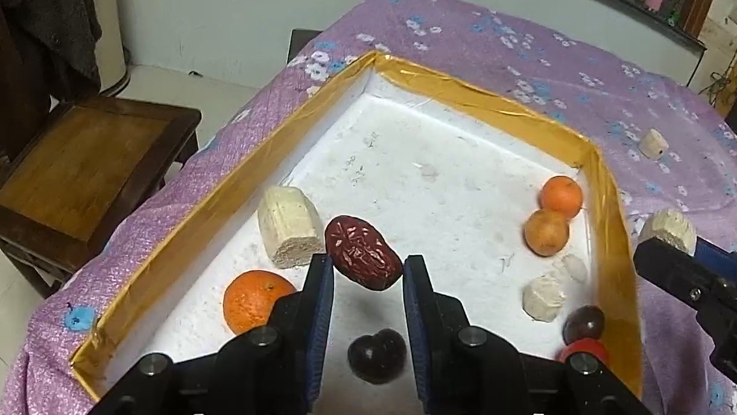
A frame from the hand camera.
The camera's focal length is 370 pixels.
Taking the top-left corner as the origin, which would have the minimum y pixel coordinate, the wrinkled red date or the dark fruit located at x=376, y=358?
the wrinkled red date
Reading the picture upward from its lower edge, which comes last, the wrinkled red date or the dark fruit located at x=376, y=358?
the wrinkled red date
